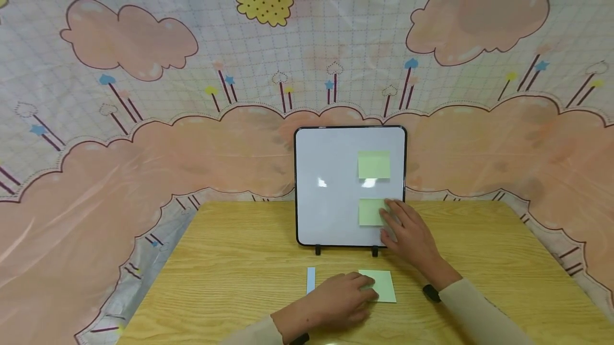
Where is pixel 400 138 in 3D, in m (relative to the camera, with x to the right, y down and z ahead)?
(0.212, -0.093, 0.560)

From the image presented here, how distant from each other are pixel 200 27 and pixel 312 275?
0.616 metres

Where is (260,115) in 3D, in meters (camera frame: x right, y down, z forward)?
(-0.125, -0.149, 0.541)

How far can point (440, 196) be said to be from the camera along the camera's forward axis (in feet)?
2.383

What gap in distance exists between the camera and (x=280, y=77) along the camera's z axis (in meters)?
0.480

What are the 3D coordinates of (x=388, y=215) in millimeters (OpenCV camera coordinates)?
(181, 112, 548)

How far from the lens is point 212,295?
541mm

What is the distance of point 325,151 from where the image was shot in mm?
581

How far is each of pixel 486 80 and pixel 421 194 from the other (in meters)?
0.390

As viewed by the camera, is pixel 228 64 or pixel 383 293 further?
pixel 383 293

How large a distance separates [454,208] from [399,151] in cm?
32.5

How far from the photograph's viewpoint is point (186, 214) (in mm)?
750

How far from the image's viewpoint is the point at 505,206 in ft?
2.267

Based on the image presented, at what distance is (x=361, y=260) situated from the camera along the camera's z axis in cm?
59.3

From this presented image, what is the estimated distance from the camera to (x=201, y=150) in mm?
620

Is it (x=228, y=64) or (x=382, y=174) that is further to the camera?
(x=382, y=174)

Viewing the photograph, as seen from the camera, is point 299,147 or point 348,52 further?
point 299,147

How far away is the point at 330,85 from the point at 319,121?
10.2 cm

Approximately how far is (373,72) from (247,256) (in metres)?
0.584

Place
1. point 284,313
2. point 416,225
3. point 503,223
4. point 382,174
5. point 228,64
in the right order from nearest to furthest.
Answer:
point 284,313, point 228,64, point 416,225, point 382,174, point 503,223

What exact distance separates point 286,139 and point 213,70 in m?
0.229

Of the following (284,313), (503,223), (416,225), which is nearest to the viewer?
(284,313)

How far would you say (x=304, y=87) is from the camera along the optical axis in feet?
1.648
